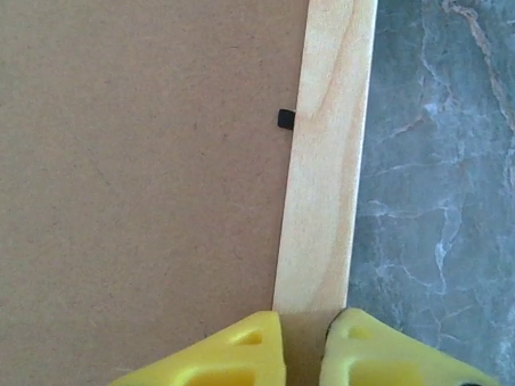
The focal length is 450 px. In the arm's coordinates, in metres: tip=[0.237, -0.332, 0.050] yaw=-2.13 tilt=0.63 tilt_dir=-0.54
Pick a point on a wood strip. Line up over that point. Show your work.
Wood strip: pixel (318, 220)
Going straight down, the gripper lands at: (310, 330)
Error right in the picture ≈ 0.003 m
Error up in the picture ≈ 0.024 m
Picture right, in the arm's axes = (cos(yaw), sin(yaw)) = (cos(-2.13), sin(-2.13)) = (-0.531, -0.848)
Picture up, in the arm's axes = (-sin(yaw), cos(yaw)) = (0.848, -0.531)
Move = error right × picture right + error up × picture up = 0.003 × (-0.531, -0.848) + 0.024 × (0.848, -0.531) = (0.019, -0.015) m
Goal = tip + move = (0.237, -0.332) + (0.019, -0.015) = (0.256, -0.347) m
Distance to move = √(0.019² + (-0.015)²) = 0.024 m
Lined up before the move (within 0.02 m)? 0.024 ≥ 0.02, so no
